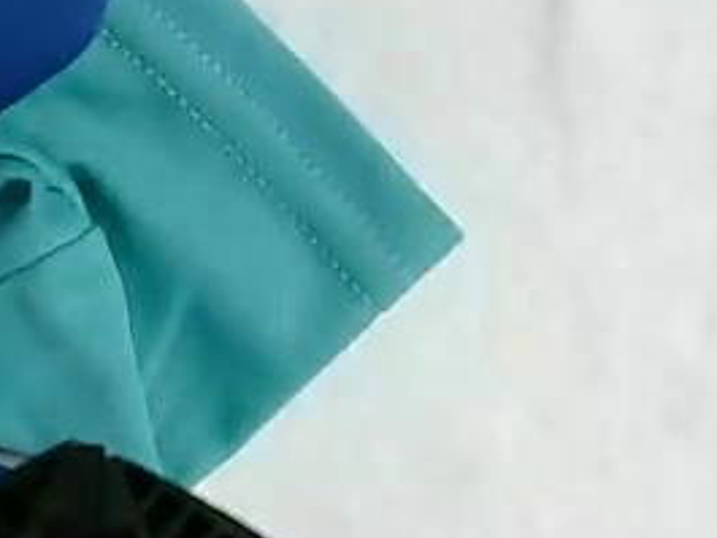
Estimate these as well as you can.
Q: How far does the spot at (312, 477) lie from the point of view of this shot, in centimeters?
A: 18.7
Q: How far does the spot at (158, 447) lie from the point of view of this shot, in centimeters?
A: 17.8
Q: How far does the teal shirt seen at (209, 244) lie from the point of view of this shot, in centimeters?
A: 17.6
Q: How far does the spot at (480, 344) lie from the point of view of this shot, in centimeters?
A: 18.6
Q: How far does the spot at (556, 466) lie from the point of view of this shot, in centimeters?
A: 18.8
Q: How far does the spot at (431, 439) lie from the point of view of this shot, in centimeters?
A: 18.7
